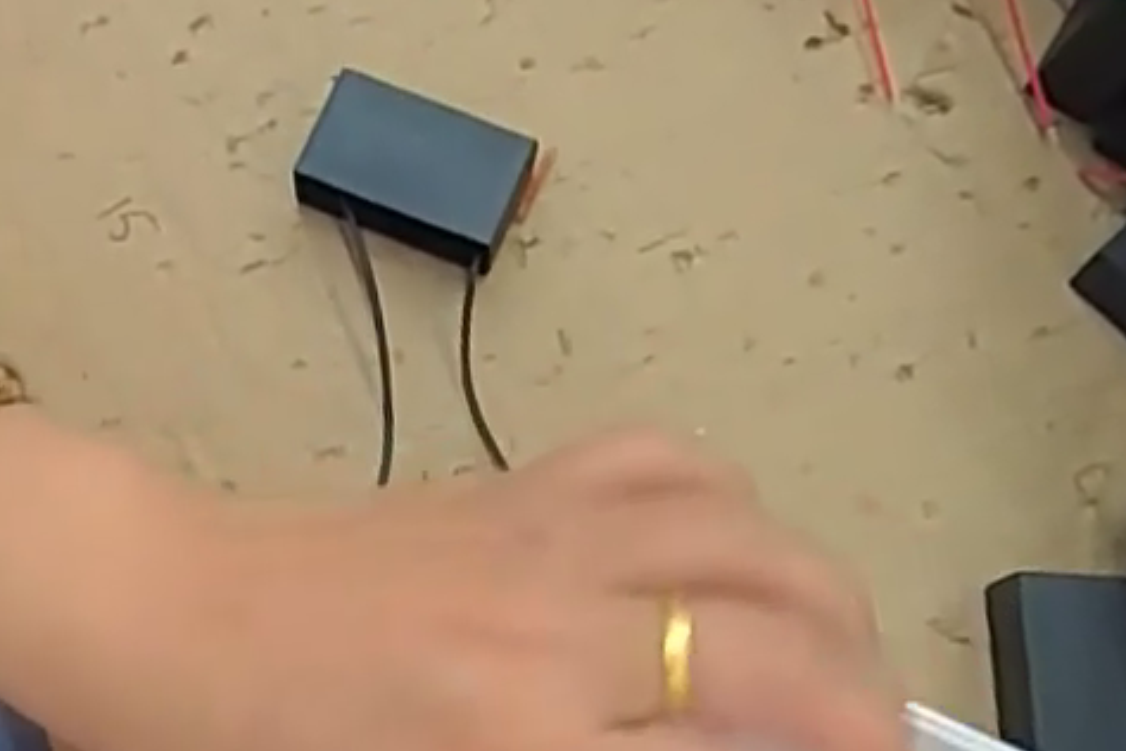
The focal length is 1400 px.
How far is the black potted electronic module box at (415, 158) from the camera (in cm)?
31.5
